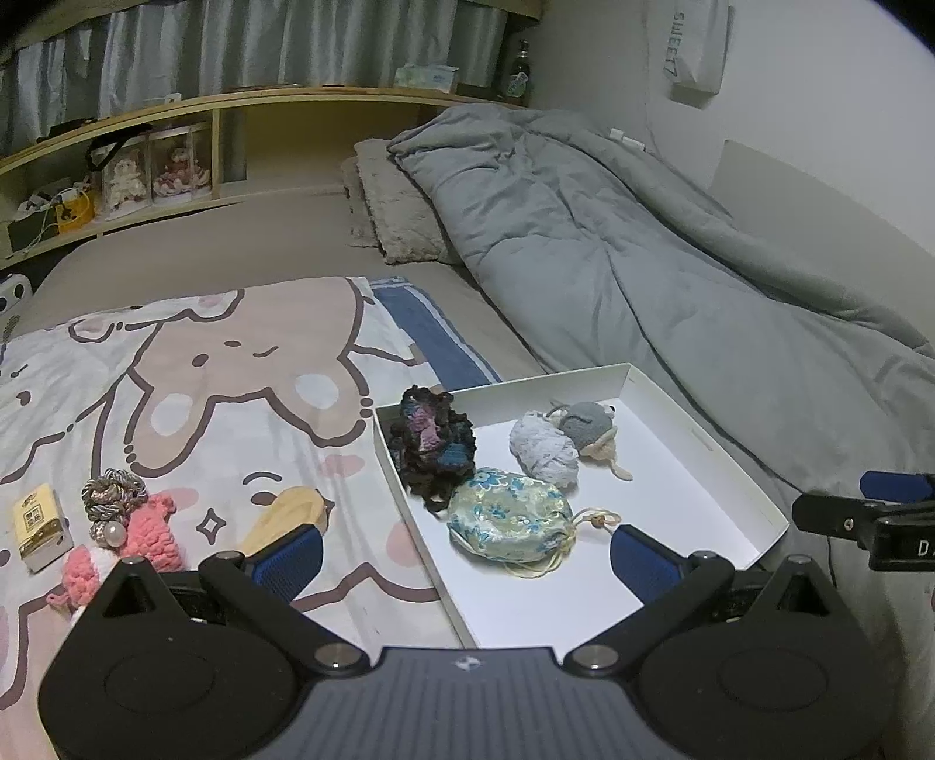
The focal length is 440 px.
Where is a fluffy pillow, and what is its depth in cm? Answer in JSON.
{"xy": [410, 233], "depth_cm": 78.1}
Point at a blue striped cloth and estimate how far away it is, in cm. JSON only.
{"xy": [459, 368], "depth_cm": 52.3}
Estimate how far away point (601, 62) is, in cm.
91.6
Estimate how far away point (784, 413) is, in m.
0.366
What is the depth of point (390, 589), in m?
0.302
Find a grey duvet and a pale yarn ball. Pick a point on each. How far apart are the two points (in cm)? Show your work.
Grey duvet: pixel (605, 259), depth ~ 60.0 cm
Pale yarn ball: pixel (547, 455), depth ~ 37.5 cm
Gap in the image plane ~ 30.9 cm
Depth gap = 60.0 - 37.5 = 22.5 cm
Straight-line distance = sqrt(gap in the image plane**2 + depth gap**2) = sqrt(30.9**2 + 22.5**2) = 38.2 cm
